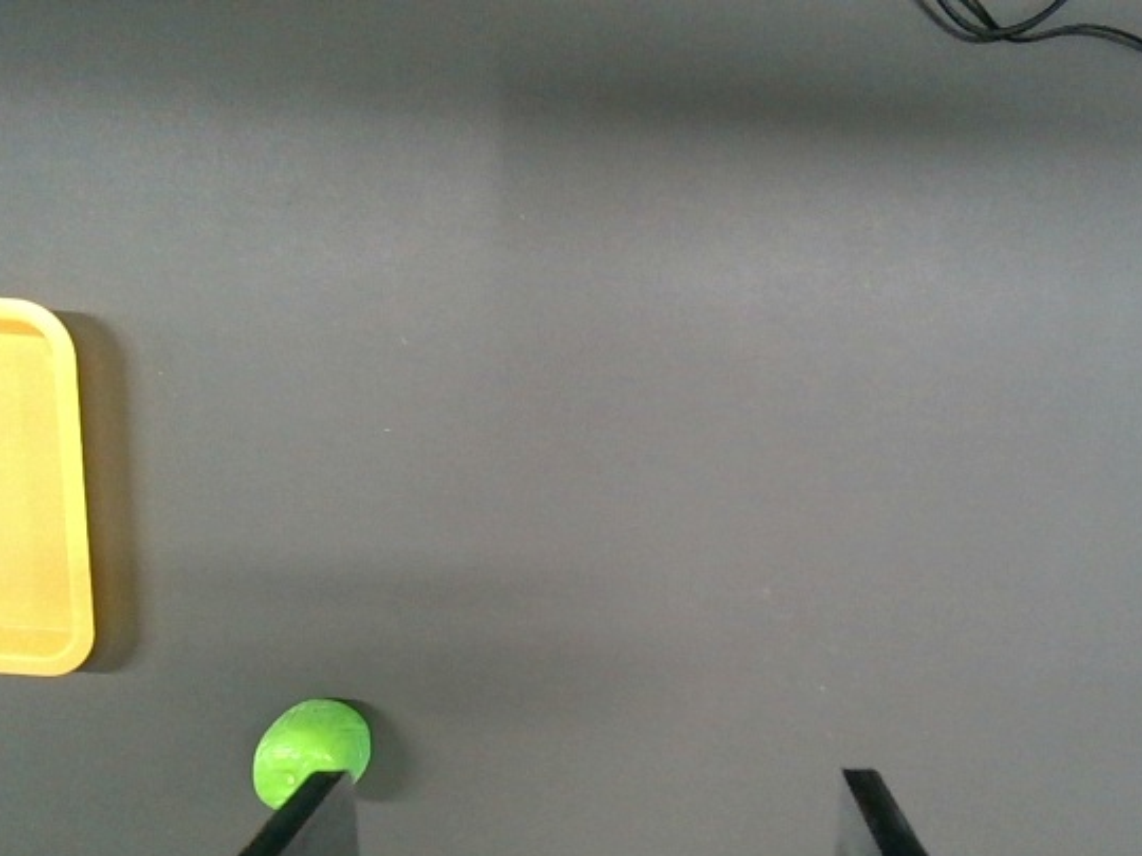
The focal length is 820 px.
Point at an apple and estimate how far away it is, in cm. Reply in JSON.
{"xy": [314, 749], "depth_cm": 55.8}
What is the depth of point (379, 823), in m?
0.636
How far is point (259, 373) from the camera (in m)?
0.570
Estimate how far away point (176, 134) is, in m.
0.541
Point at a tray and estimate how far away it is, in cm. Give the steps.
Position in the image: (77, 487)
Edges: (23, 301), (23, 675)
Size in the image = 675 - 301 = 374 px
Physical size ≈ 26.4 cm
Distance = focal length · physical size / size in the image = 820 · 26.4 / 374 = 57.9 cm
